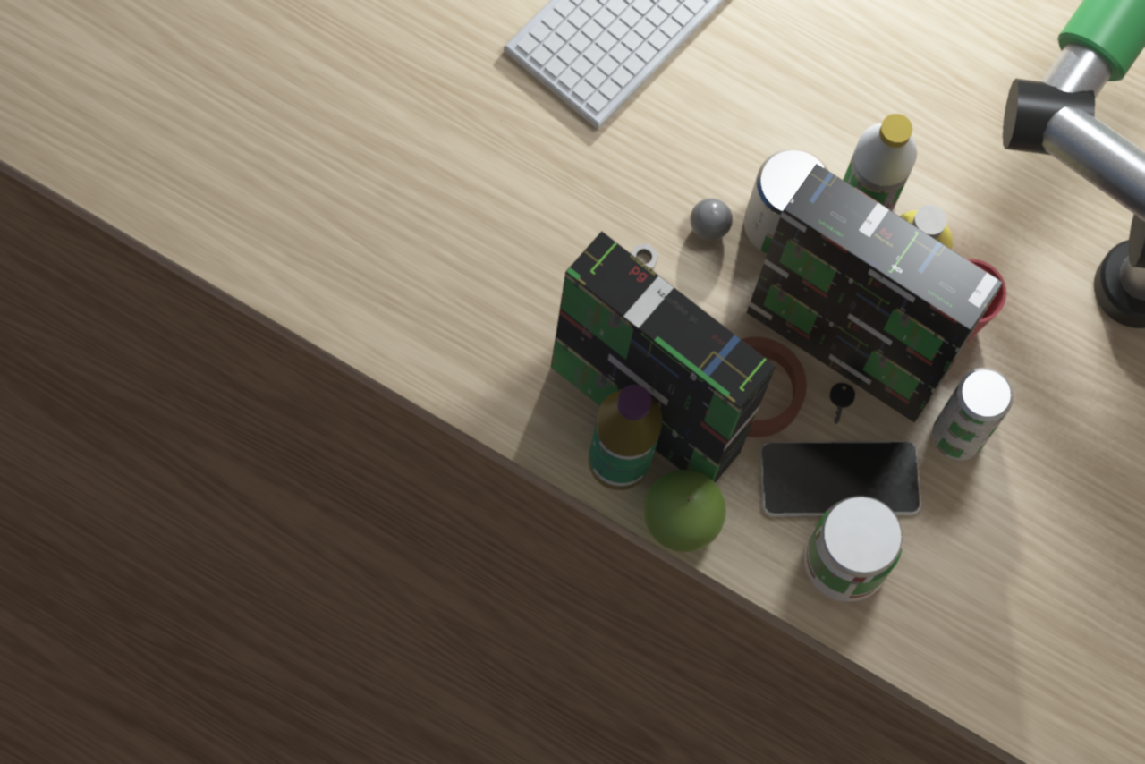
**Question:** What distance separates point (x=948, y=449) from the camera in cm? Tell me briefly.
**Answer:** The distance from the camera to point (x=948, y=449) is 249 cm.

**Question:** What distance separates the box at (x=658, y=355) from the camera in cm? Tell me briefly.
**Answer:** The distance from the camera to the box at (x=658, y=355) is 228 cm.

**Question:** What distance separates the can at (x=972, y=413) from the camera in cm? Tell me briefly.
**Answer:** The distance from the camera to the can at (x=972, y=413) is 239 cm.

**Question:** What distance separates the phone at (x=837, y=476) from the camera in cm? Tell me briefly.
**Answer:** The distance from the camera to the phone at (x=837, y=476) is 250 cm.

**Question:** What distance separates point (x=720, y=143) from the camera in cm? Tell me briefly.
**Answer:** The distance from the camera to point (x=720, y=143) is 261 cm.

